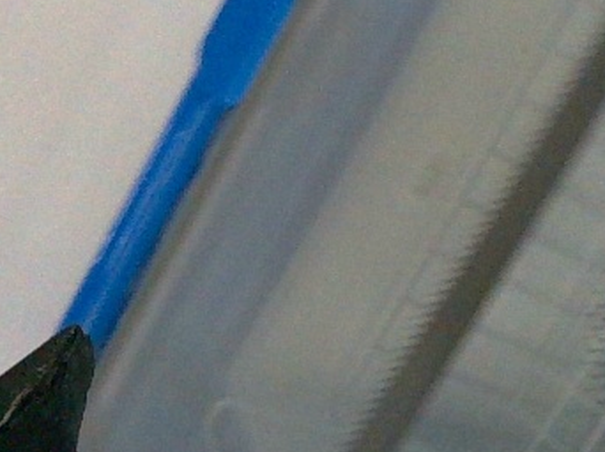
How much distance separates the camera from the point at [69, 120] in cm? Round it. 44 cm
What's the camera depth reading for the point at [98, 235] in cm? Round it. 47 cm
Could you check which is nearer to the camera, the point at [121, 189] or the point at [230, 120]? the point at [230, 120]
